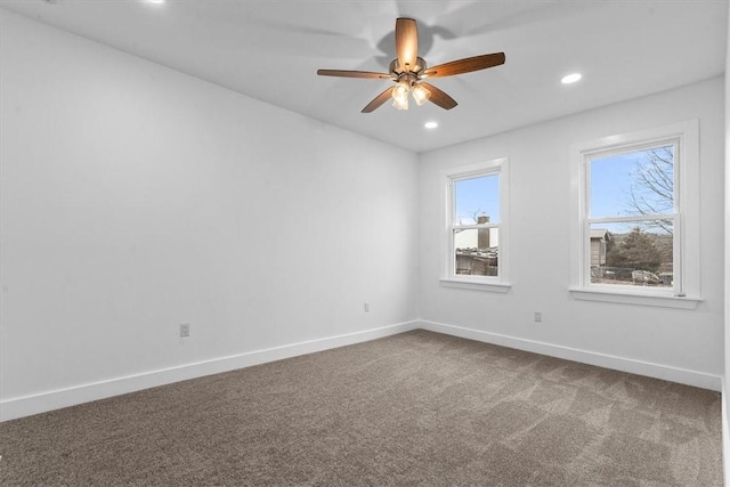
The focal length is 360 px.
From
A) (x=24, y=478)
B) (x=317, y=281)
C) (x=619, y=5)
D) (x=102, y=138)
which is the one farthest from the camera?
(x=317, y=281)

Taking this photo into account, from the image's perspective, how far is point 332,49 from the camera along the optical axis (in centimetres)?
274

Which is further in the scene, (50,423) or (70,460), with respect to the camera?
(50,423)

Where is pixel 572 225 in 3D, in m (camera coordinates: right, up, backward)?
(2.26, 0.20, -3.88)

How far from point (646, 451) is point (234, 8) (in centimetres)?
372

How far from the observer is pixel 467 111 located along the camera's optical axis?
151 inches

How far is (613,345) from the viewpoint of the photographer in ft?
11.7

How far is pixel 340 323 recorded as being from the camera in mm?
4363

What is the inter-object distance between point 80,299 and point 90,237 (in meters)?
0.46

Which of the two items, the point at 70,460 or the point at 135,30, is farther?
the point at 135,30

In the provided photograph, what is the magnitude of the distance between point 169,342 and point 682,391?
4.34m

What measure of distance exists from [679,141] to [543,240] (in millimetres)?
1480

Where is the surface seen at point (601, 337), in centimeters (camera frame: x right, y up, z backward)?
(242, -96, -364)

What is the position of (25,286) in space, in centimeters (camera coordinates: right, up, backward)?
(-229, -29, -240)

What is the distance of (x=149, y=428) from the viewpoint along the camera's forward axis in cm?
227

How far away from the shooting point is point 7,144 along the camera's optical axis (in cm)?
236

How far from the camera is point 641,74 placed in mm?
3021

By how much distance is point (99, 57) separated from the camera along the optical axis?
2.71 metres

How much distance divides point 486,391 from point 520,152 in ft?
9.36

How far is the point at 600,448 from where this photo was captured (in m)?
2.11

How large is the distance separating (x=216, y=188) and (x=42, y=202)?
123 centimetres

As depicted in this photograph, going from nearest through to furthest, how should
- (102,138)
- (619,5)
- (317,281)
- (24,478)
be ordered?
(24,478) → (619,5) → (102,138) → (317,281)

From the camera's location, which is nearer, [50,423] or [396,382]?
[50,423]
